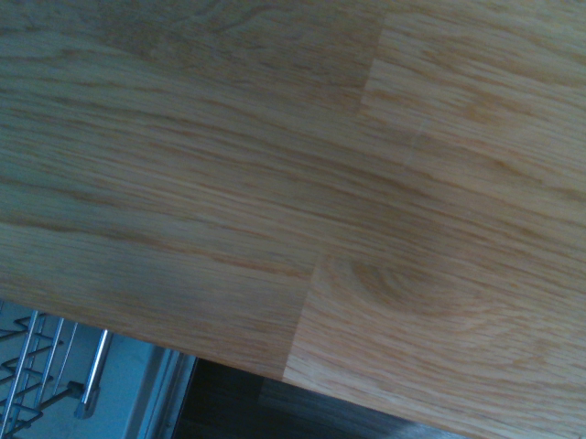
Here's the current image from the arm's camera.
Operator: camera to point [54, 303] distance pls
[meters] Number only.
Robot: 0.205
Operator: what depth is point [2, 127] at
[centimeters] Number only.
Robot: 20.5
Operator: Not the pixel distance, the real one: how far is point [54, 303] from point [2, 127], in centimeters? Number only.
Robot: 6.7
